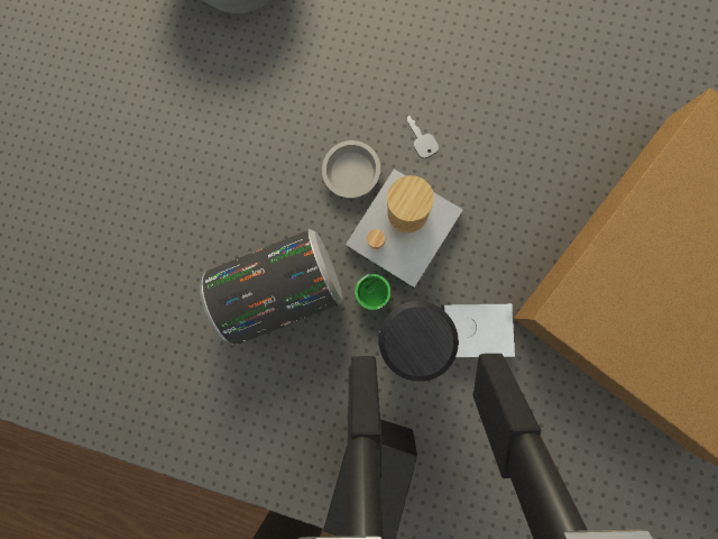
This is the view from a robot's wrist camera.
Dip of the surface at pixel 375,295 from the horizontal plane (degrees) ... 0
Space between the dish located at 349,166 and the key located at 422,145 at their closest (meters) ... 0.04
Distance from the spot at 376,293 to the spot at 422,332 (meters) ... 0.14
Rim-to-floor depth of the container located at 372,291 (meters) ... 0.02
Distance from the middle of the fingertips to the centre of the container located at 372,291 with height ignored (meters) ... 0.05
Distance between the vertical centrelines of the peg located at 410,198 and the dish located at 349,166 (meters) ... 0.07
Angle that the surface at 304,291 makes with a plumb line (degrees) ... 60
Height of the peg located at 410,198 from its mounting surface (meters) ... 0.05
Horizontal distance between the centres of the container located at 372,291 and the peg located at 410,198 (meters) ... 0.08
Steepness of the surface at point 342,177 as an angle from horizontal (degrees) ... 0
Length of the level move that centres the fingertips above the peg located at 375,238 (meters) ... 0.10
